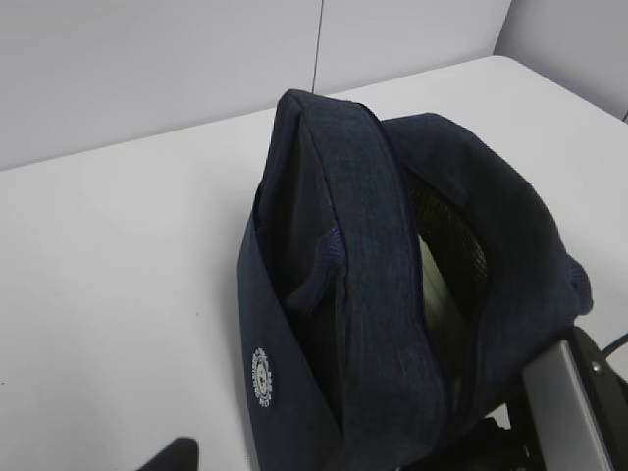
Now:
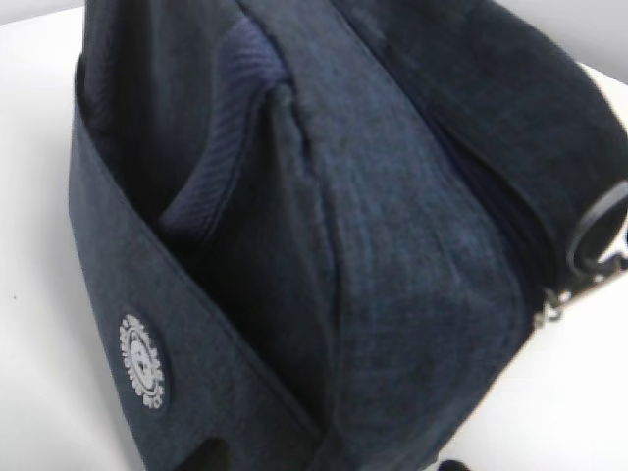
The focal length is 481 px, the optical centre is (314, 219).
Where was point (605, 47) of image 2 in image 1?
out of view
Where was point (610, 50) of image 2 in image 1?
out of view
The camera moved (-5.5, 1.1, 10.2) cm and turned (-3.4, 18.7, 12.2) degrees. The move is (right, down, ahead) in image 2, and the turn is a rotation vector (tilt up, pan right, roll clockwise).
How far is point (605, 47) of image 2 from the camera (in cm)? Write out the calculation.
In image 1: out of view, so can't triangulate
Depth ≈ 42.2 cm
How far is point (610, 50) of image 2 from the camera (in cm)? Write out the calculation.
In image 1: out of view, so can't triangulate
Depth ≈ 41.8 cm
